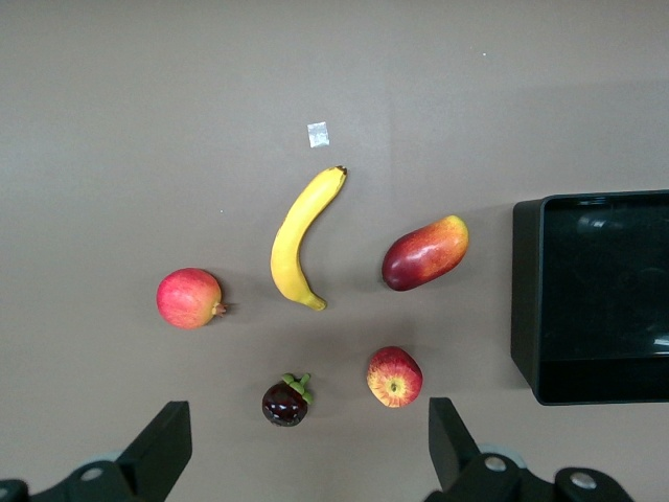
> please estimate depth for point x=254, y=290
21.9 inches
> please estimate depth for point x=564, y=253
21.0 inches
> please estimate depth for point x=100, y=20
19.9 inches
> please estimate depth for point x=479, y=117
20.1 inches
